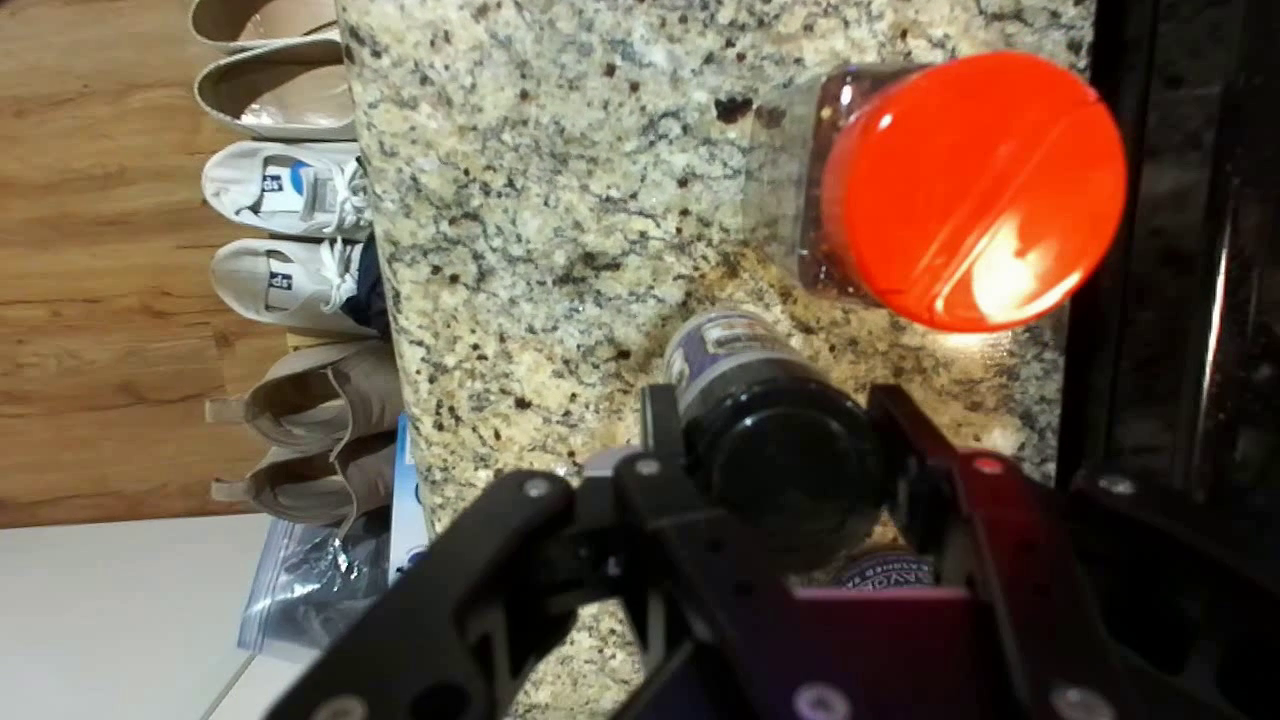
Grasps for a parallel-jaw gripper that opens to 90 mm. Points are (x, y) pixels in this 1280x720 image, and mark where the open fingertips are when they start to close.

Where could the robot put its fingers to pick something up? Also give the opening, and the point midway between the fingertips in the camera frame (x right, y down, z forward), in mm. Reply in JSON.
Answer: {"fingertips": [[874, 5], [953, 365]], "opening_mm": 87, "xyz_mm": [65, -39, 174]}

